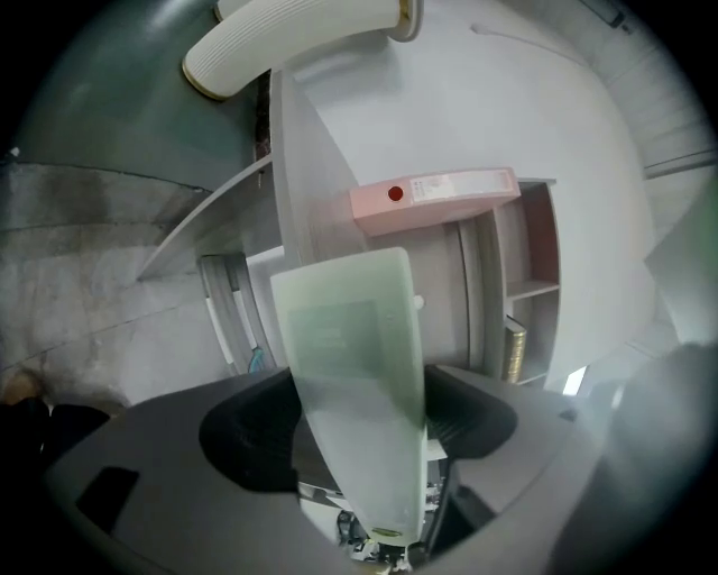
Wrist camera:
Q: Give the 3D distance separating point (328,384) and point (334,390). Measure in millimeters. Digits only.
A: 4
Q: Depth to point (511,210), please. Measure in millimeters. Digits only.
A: 426
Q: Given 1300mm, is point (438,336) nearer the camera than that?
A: yes
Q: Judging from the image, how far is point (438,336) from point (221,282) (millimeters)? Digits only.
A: 714
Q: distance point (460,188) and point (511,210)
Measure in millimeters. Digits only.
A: 385
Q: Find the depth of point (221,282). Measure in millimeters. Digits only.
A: 410
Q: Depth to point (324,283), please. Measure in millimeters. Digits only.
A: 62
